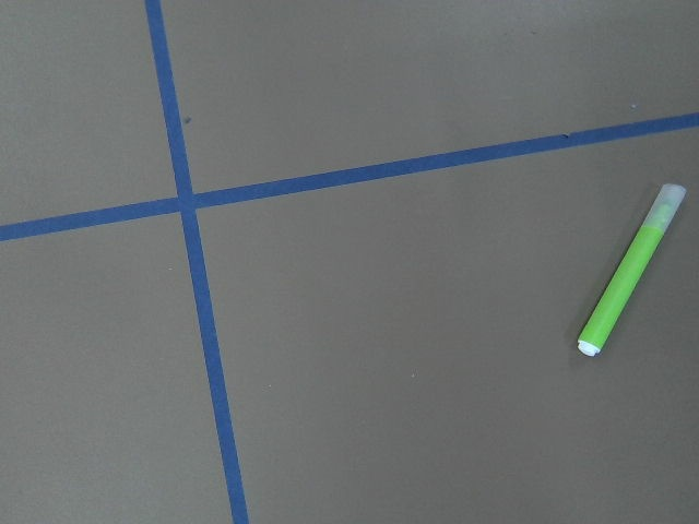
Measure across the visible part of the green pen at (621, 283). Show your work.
Physical size ~ 13.6 cm
Endpoints: (584, 353), (676, 184)
Size in pixels = sqrt((676 - 584)**2 + (353 - 184)**2) = 192 px
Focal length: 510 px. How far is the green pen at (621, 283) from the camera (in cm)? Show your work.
Depth = focal length * physical size / size in pixels = 510 * 13.6 / 192 = 36.1 cm
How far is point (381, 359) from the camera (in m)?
0.348
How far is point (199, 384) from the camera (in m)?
0.340
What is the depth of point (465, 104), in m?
0.358
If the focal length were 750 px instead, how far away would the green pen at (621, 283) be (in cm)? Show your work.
Depth = focal length * physical size / size in pixels = 750 * 13.6 / 192 = 53.1 cm
